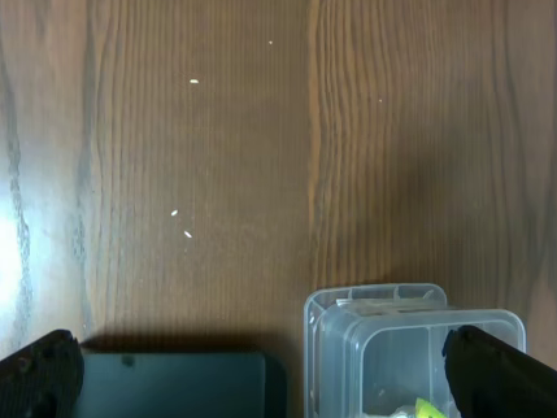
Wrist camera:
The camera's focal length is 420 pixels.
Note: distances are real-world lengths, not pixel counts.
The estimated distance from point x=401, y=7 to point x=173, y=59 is 0.23 meters.
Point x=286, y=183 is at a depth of 0.38 meters.
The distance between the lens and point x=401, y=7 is 0.42 meters.
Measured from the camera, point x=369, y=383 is 0.40 meters away.
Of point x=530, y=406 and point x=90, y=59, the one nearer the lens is point x=530, y=406.
